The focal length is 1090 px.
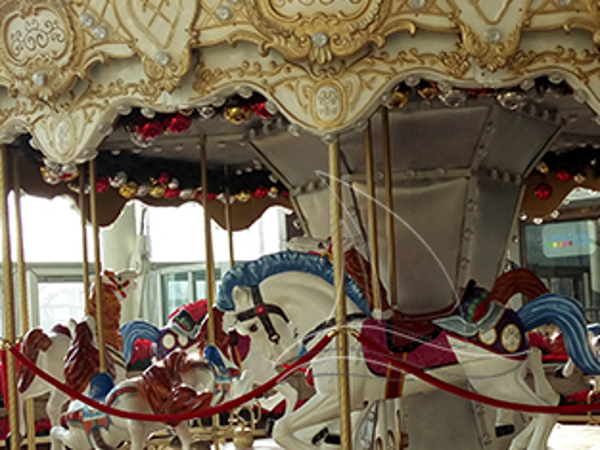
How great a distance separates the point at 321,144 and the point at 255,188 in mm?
2667

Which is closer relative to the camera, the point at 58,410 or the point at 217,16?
the point at 217,16

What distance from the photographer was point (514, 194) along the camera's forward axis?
7514 mm

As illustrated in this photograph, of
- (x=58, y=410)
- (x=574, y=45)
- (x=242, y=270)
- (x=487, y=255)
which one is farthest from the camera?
(x=58, y=410)

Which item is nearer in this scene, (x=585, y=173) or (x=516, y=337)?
(x=516, y=337)

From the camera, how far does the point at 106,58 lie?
18.3ft

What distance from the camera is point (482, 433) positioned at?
7.09 meters

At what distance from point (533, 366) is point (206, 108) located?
2367mm

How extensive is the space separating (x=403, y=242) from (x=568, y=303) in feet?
4.71

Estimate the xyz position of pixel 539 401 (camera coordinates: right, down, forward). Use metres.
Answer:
(1.34, 0.99, 5.98)

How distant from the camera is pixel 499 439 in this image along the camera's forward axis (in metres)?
7.09

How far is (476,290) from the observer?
601 centimetres

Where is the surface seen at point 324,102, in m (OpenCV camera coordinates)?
(0.12, -0.58, 5.15)

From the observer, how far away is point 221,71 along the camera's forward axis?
5342 mm

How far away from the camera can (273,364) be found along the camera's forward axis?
22.2ft

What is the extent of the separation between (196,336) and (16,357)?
57.3 inches

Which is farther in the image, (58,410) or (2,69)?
(58,410)

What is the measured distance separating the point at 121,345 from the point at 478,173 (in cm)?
314

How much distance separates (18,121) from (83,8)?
80cm

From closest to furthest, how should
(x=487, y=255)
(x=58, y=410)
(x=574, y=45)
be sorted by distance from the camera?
(x=574, y=45) → (x=487, y=255) → (x=58, y=410)

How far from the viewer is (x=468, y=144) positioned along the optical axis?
7005 millimetres

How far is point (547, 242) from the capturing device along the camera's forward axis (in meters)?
20.9

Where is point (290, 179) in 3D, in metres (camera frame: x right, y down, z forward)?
(-0.06, -0.33, 7.78)
